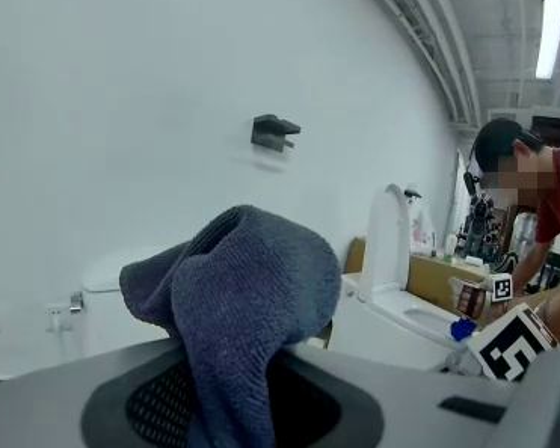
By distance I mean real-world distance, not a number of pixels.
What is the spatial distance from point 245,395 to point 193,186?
0.722 metres

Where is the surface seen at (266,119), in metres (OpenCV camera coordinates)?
(-0.038, -0.373, 0.778)

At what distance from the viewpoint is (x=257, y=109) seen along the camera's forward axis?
826mm

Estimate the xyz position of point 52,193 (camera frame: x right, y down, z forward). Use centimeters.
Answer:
(-59.3, -8.6, 41.1)

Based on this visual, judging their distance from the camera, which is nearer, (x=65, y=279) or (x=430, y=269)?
(x=65, y=279)

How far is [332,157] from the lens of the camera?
120.0 centimetres

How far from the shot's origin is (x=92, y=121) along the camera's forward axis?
45.3cm

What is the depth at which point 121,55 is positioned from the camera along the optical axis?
1.508ft

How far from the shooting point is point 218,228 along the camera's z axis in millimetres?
92

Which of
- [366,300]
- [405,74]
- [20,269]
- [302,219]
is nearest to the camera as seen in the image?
[20,269]

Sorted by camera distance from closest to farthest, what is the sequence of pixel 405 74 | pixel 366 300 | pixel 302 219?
pixel 366 300
pixel 302 219
pixel 405 74

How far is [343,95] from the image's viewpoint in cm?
119.2

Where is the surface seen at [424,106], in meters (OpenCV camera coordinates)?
(1.679, -1.295, 2.311)

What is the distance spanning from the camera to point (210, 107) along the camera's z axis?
69.4 centimetres

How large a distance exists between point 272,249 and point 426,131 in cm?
307.7

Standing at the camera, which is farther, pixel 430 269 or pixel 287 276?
pixel 430 269

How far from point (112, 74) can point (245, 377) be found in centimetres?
76.0

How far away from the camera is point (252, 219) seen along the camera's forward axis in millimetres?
93

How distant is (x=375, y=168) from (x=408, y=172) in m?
0.777

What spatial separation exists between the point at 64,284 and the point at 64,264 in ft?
0.211

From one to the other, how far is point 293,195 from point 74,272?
0.904 meters

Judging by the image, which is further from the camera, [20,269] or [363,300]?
[363,300]

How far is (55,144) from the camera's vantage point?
0.393 m
